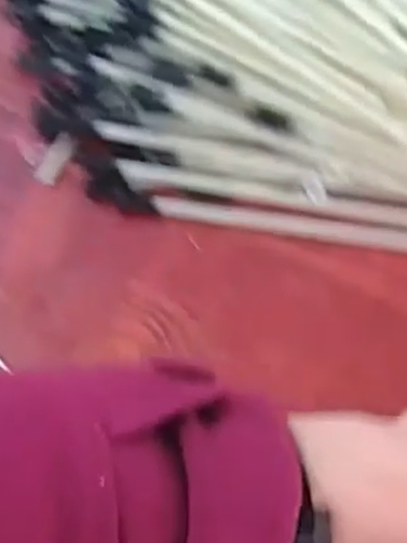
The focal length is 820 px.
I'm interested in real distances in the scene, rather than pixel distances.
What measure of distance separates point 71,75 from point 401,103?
18.0 cm

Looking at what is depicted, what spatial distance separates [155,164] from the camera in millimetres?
442

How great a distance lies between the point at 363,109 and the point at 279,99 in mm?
45

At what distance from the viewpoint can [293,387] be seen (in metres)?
0.421

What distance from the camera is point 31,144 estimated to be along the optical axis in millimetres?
455

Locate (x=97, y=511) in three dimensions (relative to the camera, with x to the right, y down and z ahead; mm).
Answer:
(-33, 73, 255)

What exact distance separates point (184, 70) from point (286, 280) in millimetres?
125

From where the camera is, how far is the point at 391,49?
44.9 centimetres

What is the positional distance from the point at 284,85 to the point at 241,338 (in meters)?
0.138

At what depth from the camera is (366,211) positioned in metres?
0.450

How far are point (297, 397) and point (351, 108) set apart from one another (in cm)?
15.5

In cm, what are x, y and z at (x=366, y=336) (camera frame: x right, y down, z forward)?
(8.3, 3.2, 43.3)

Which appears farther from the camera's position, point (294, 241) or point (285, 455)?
point (294, 241)

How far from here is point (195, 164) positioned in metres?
0.443

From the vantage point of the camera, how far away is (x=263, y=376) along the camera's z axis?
1.379ft

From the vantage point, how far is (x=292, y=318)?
1.417 ft

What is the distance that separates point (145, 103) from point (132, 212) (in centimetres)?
6.0

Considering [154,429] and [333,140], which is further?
[333,140]

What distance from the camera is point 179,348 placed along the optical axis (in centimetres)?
42.4

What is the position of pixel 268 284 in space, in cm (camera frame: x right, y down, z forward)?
(3.4, 0.6, 43.7)

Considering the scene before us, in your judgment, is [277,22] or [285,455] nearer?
[285,455]
